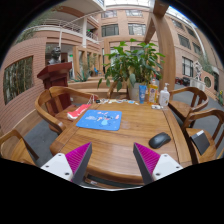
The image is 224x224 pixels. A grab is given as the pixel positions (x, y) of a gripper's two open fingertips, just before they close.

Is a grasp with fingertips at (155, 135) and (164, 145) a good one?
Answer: Yes

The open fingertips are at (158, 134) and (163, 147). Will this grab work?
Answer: Yes

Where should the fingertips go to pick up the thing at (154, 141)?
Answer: [[151, 136], [162, 148]]

